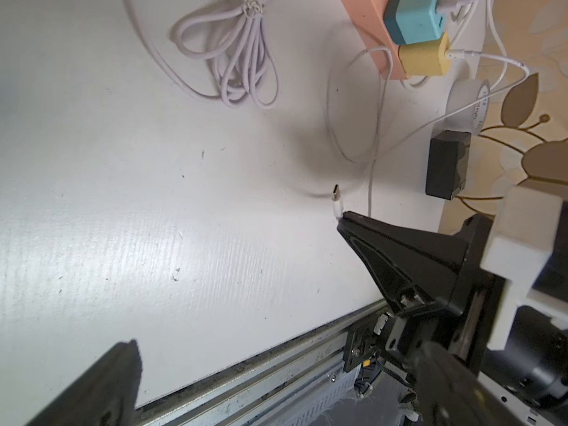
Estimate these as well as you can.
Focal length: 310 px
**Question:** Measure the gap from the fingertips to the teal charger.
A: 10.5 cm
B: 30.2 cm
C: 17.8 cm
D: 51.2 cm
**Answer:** B: 30.2 cm

